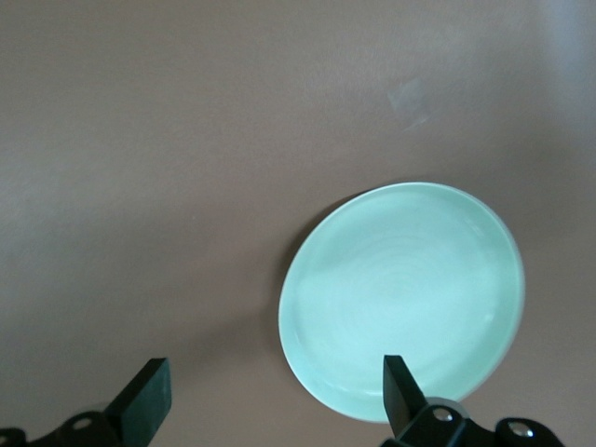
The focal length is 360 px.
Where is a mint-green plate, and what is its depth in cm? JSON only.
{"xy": [411, 272], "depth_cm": 26.8}
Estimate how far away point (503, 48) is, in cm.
24.4
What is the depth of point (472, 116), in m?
0.251
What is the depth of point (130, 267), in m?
0.238
